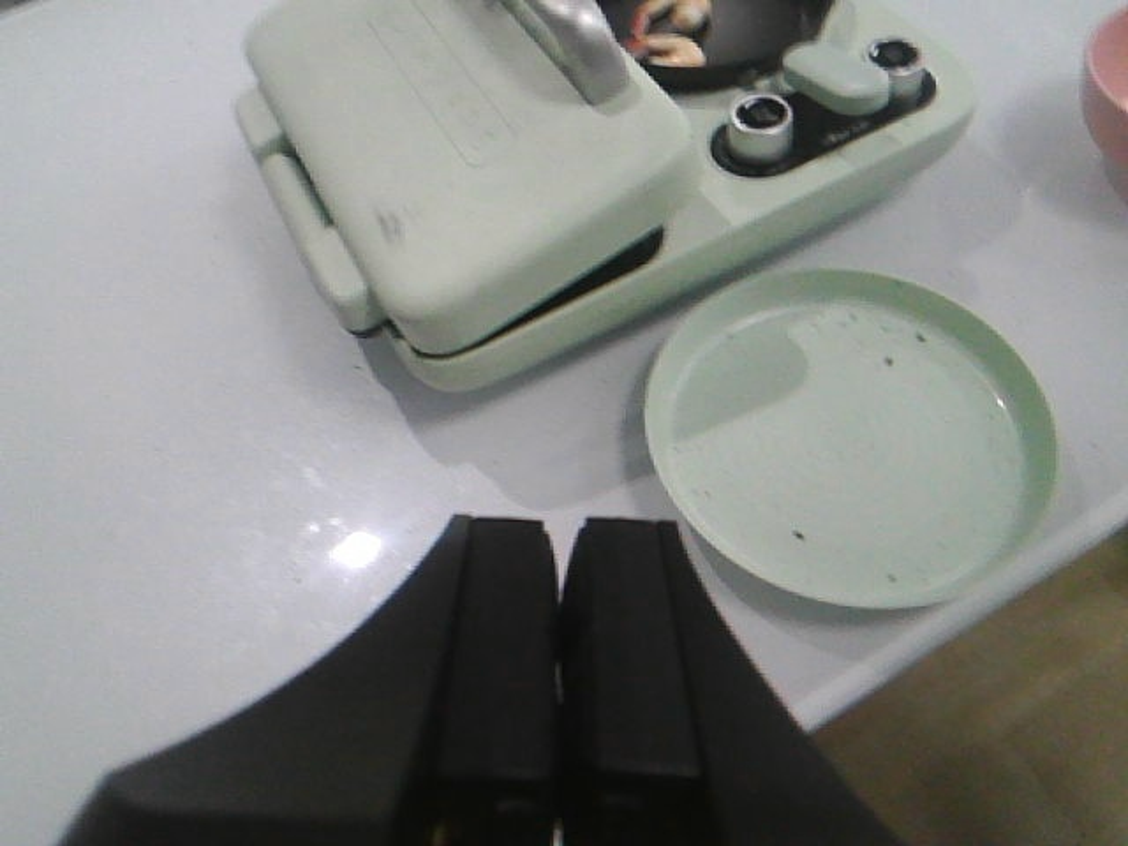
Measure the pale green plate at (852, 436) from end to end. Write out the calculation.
True size ≈ 18.3 cm
Endpoints: (666, 345), (1034, 529)
Size in the image = √((1034 − 666)² + (529 − 345)²) = 411 px
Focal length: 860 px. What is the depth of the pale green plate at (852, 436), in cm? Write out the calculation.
Depth = focal length × true size ÷ size in the image = 860 × 18.3 ÷ 411 = 38.3 cm
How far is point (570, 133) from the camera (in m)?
0.396
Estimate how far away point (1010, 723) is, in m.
1.028
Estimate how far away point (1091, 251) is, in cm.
46.7
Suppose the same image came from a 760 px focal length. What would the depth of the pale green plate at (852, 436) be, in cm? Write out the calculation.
Depth = focal length × true size ÷ size in the image = 760 × 18.3 ÷ 411 = 33.8 cm
